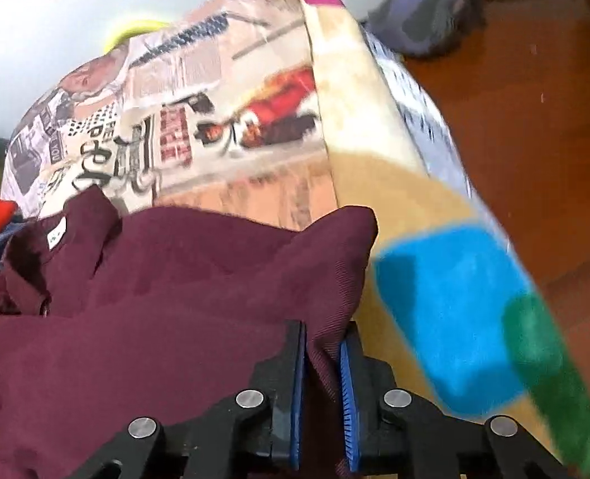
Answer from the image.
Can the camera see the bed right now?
yes
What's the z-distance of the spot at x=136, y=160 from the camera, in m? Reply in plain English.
The z-distance from the camera to the spot at x=136, y=160 is 0.372 m.
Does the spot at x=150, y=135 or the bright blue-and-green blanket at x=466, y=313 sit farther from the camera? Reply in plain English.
Of the spot at x=150, y=135 and the bright blue-and-green blanket at x=466, y=313, the one sitting further away is the spot at x=150, y=135.
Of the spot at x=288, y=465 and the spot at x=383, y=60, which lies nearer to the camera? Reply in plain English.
The spot at x=288, y=465 and the spot at x=383, y=60 differ in depth, and the closer of them is the spot at x=288, y=465.
